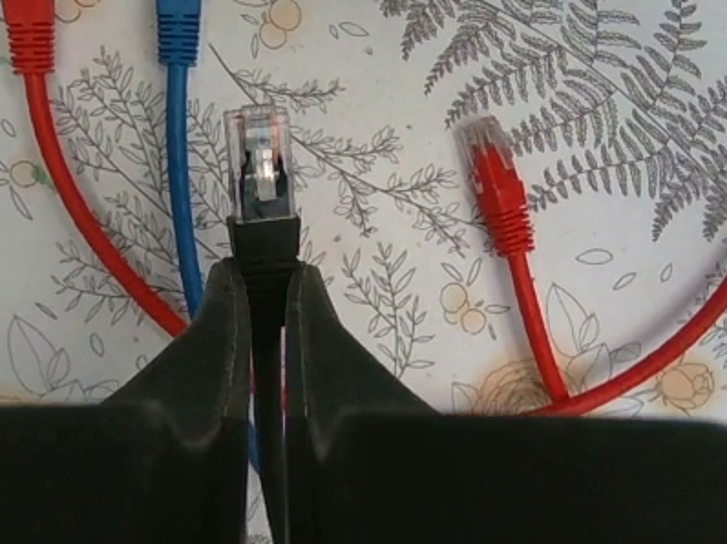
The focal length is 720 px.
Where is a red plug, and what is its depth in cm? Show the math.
Location: (30, 10)
Edge pixels: (4, 13), (53, 13)
Apparent size = 53 - 4 = 49 px
True size: about 1.3 cm
Distance = focal length * true size / apparent size = 720 * 1.3 / 49 = 19.1 cm
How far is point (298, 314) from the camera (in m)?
0.112
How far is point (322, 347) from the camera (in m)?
0.098
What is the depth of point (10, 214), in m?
0.219
